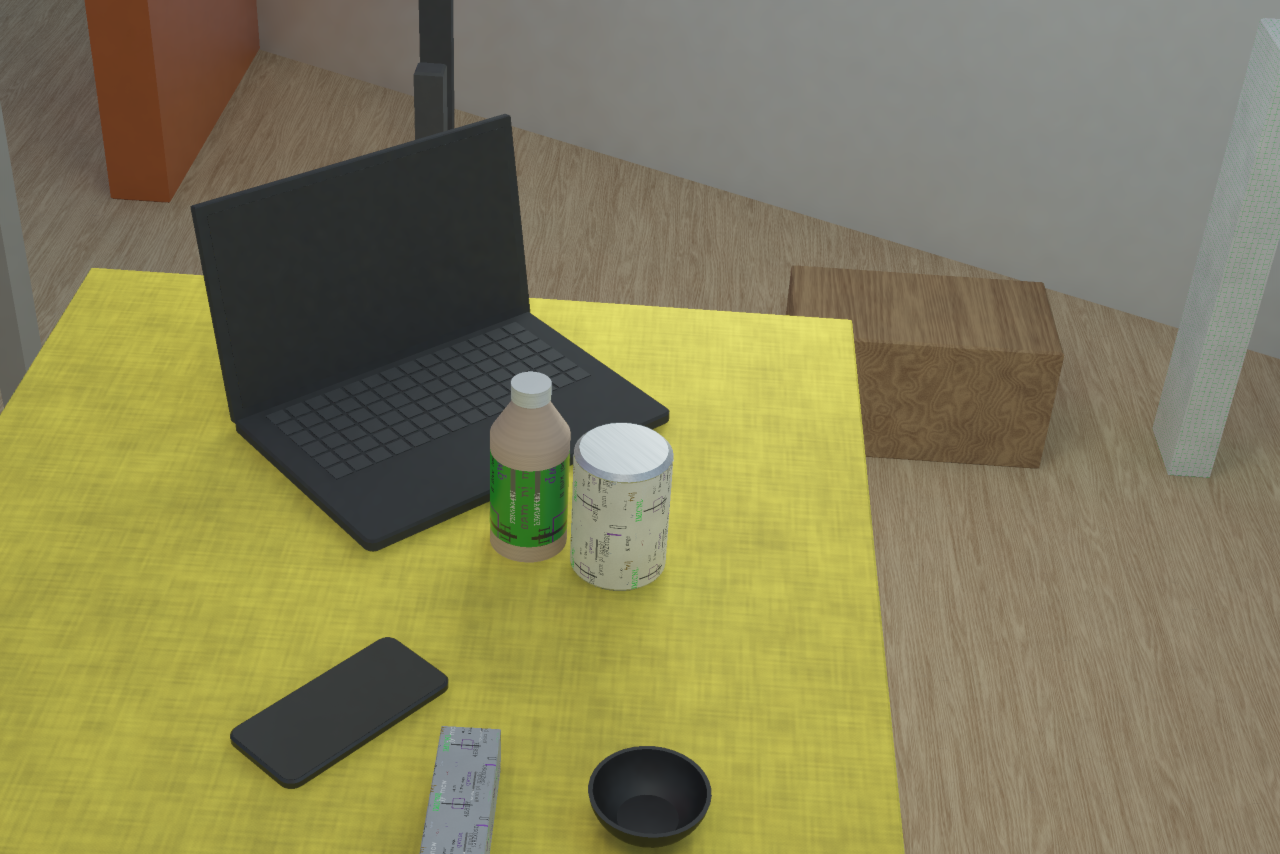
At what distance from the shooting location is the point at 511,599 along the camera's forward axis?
4.344 feet

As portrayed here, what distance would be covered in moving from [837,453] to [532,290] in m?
2.03

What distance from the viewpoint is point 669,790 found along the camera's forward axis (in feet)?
3.81

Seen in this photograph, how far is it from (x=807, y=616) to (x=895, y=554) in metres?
1.55

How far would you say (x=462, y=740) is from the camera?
114.6cm

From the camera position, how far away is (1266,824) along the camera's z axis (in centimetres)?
239.8

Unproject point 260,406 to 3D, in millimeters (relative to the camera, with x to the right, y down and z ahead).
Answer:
(-321, -17, 1487)

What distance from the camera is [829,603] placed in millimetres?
1339

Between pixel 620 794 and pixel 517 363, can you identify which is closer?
pixel 620 794

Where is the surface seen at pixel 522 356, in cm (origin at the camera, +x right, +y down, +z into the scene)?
(-10.6, -6.3, 158.0)

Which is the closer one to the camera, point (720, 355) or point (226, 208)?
point (226, 208)

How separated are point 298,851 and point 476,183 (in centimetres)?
66.4

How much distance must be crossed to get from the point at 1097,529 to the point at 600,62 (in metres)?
1.61

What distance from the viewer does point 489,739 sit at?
1.15 m

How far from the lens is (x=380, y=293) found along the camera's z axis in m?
1.53

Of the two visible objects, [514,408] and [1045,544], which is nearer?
[514,408]

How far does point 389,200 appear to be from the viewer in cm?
150.7
